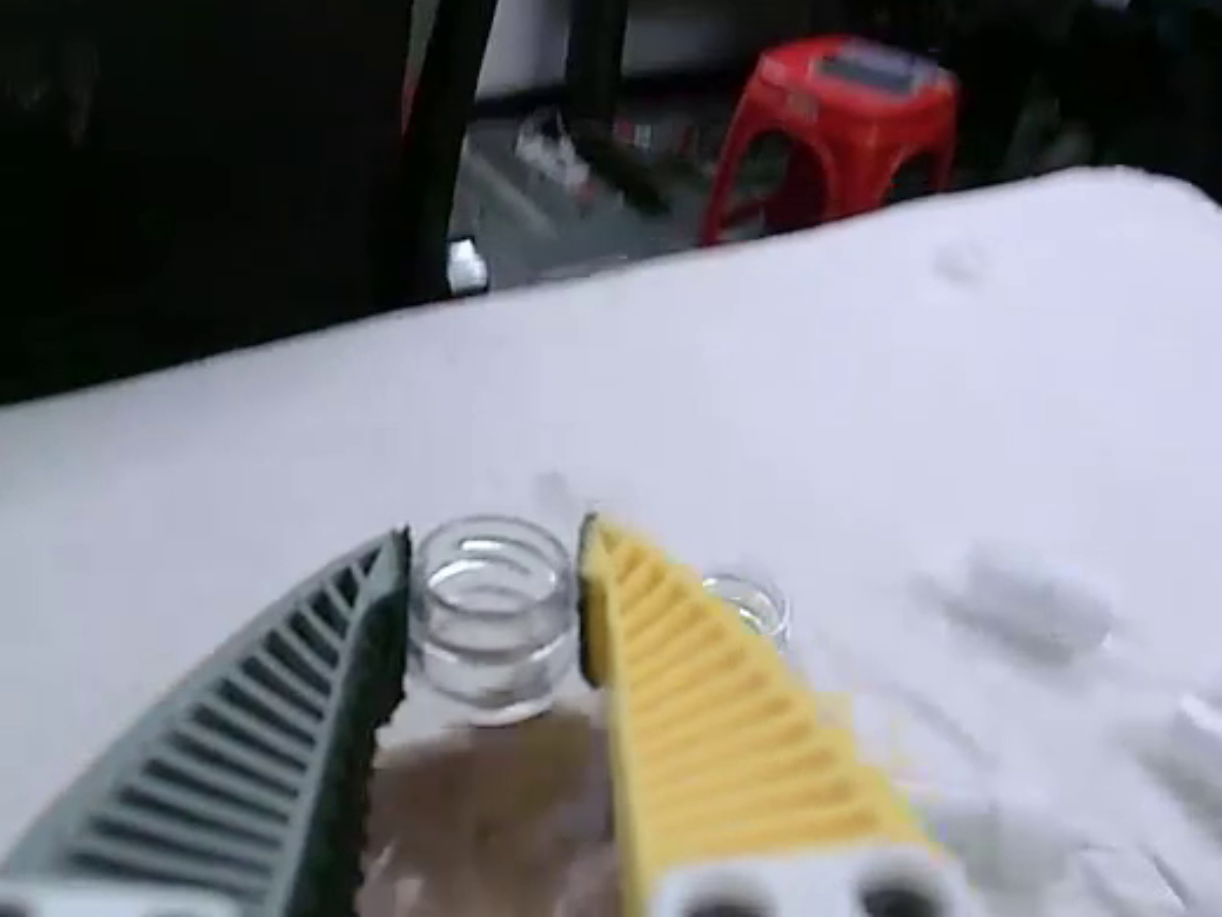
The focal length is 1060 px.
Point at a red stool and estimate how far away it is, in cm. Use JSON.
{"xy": [861, 106], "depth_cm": 144.2}
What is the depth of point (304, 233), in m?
0.600
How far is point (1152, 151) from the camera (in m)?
1.506
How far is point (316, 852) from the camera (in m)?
0.083
